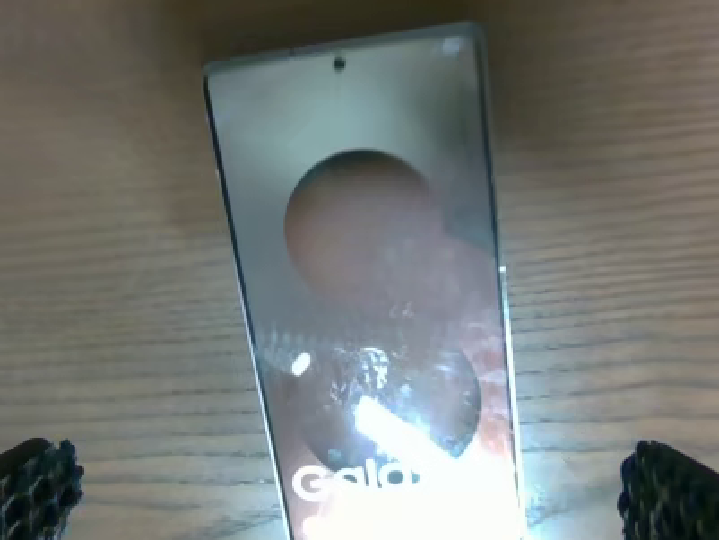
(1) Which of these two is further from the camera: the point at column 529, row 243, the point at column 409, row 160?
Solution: The point at column 529, row 243
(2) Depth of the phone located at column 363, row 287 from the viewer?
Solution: 16.1 centimeters
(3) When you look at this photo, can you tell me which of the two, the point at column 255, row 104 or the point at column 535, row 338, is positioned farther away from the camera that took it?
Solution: The point at column 535, row 338
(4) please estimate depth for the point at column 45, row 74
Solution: 16.3 centimeters
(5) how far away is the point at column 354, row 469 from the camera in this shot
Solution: 17.4 centimeters
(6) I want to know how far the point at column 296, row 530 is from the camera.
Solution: 18.2 centimeters
